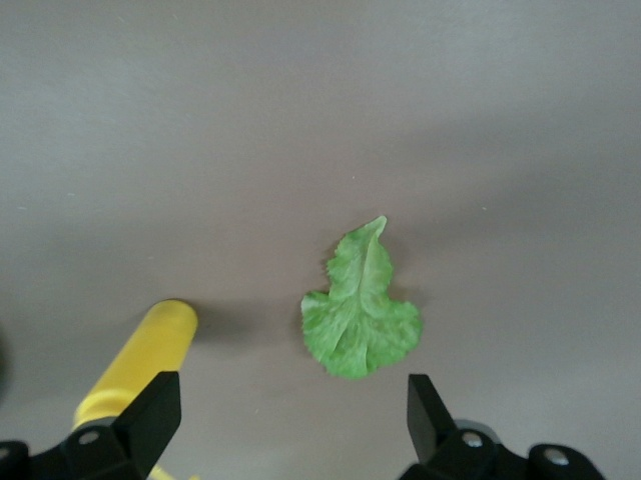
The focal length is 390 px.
Q: In the camera view, does sliding the leaf toward the yellow bottle at (x=156, y=349) mean moving it left or right?
a) right
b) left
A: b
Q: If the aim is to nudge the leaf so it ends up further from the yellow bottle at (x=156, y=349), should the gripper contact the leaf on its left or right side from the camera's perspective?
a) left
b) right
A: a
